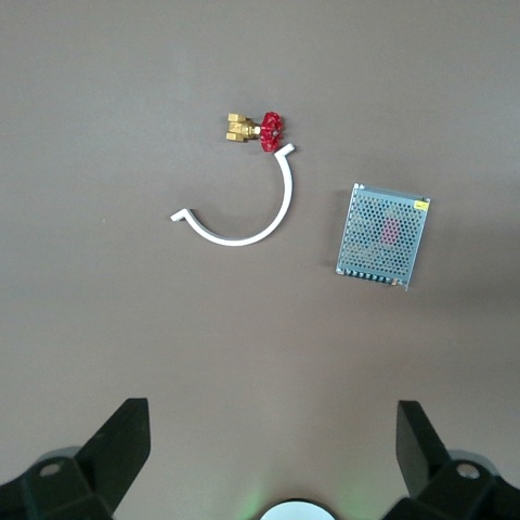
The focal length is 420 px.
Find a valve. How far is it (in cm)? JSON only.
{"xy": [244, 129], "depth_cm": 55.8}
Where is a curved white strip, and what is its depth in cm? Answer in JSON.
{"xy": [185, 213], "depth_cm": 59.2}
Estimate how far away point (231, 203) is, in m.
0.604
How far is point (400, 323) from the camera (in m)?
0.626
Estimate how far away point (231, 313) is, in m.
0.640
